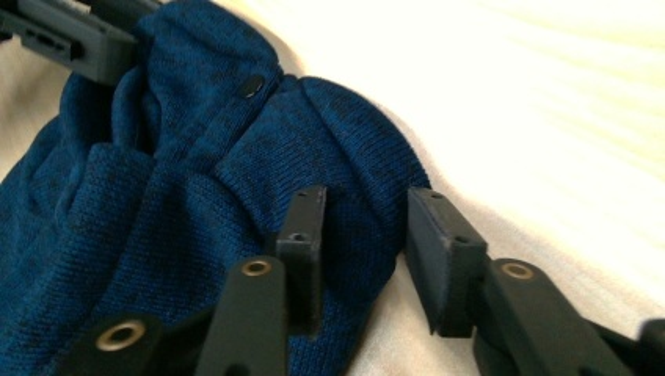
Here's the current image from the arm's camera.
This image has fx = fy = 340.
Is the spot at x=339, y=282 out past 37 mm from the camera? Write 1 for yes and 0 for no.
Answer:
1
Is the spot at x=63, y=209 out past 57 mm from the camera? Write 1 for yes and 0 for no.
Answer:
1
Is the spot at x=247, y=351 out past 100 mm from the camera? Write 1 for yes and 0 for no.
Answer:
0
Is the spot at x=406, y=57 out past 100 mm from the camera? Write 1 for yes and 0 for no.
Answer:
1
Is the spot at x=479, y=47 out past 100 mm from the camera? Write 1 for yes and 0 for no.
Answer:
1
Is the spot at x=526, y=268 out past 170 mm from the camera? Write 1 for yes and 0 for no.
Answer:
0
